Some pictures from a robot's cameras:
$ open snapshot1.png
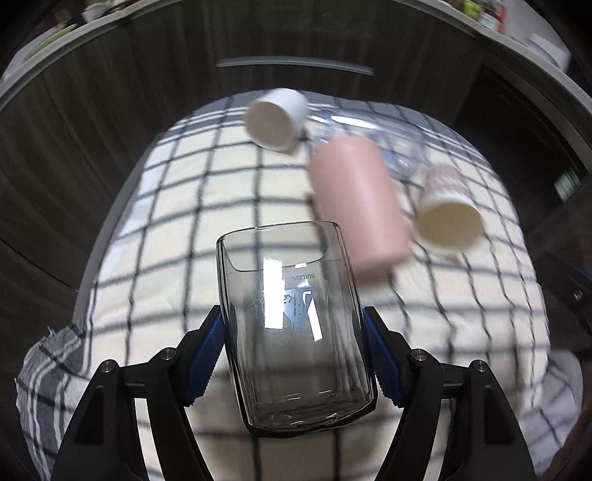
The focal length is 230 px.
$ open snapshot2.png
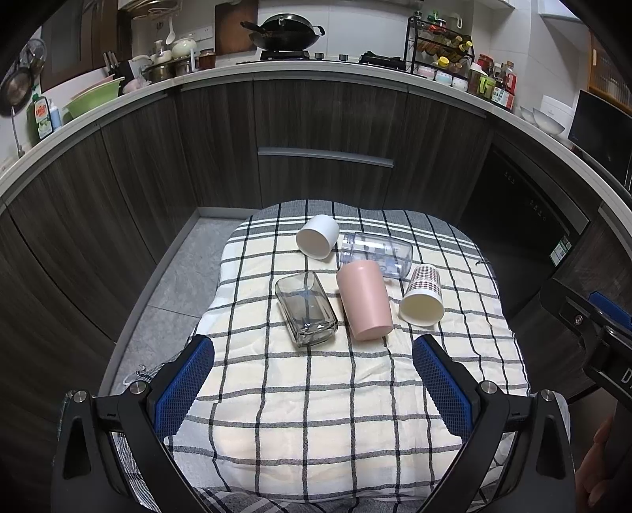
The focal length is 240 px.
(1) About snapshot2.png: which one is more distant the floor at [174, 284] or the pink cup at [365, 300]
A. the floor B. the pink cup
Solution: A. the floor
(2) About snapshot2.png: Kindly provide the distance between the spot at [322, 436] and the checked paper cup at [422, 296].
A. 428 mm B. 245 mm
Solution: B. 245 mm
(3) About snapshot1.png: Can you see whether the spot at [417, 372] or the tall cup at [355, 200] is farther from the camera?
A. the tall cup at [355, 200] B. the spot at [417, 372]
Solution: A. the tall cup at [355, 200]
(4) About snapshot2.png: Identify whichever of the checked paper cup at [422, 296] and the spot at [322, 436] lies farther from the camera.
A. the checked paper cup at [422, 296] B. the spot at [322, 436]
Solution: A. the checked paper cup at [422, 296]
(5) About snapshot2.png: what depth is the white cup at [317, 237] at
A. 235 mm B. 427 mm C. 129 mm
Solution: B. 427 mm
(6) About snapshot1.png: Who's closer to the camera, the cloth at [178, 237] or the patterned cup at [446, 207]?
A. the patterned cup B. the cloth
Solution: A. the patterned cup
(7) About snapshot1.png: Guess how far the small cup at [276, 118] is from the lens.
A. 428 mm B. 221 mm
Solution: B. 221 mm
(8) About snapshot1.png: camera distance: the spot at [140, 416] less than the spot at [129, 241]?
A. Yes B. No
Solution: A. Yes
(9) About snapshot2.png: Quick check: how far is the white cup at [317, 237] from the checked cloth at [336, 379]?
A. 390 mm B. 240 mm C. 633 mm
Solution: B. 240 mm
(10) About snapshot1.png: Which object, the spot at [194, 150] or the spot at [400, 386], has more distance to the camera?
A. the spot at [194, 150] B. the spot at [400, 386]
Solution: A. the spot at [194, 150]
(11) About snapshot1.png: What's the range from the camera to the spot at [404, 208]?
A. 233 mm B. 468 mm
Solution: A. 233 mm
